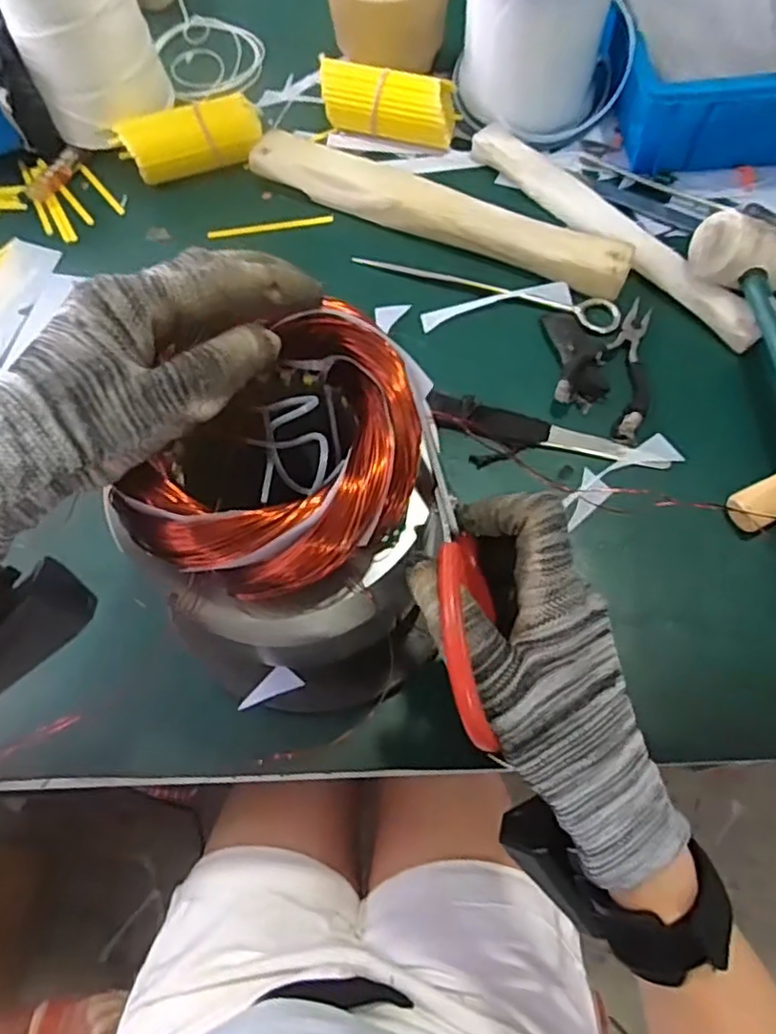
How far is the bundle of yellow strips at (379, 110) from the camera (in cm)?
60.6
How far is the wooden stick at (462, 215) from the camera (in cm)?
55.9
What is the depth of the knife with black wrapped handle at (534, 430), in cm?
47.1
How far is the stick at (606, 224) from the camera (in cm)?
54.7
